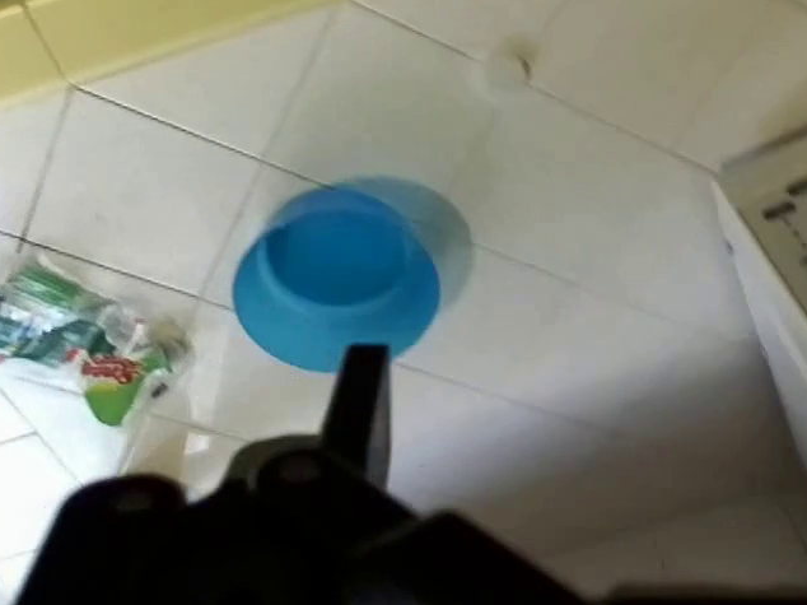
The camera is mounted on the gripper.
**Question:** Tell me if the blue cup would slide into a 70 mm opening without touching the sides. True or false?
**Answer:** False.

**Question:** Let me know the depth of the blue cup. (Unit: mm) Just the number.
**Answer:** 590

